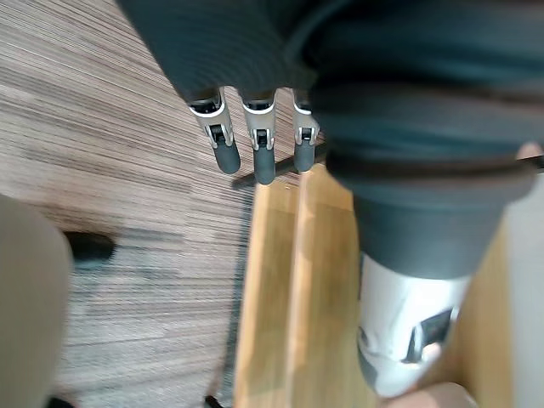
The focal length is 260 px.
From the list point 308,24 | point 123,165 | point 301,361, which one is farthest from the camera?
point 123,165

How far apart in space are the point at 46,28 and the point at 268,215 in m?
0.562

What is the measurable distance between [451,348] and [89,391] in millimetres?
641

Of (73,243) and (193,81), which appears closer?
(193,81)

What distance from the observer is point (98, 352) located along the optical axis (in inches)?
19.40

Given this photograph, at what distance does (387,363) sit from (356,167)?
4.00 inches

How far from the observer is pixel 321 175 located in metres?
0.472

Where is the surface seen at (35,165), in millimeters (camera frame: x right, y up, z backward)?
(-438, 83, -457)

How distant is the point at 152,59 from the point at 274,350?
28.44 inches

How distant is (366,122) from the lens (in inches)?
2.42

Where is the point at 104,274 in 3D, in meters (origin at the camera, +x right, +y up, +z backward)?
(-0.347, -0.125, -0.507)

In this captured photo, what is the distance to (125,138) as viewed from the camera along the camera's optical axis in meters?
0.542

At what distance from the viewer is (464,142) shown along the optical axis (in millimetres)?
64

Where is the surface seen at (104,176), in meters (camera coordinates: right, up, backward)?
(-0.352, 0.071, -0.518)

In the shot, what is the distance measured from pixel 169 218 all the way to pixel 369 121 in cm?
59.0

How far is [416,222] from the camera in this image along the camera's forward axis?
7.7 centimetres

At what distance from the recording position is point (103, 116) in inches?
20.55

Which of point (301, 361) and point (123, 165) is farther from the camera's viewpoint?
point (123, 165)

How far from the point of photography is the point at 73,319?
0.475 m

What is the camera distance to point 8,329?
134mm

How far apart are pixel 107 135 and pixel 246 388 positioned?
0.606 m

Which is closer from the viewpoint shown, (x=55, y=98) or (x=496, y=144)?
(x=496, y=144)

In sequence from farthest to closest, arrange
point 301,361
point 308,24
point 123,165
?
point 123,165 → point 301,361 → point 308,24
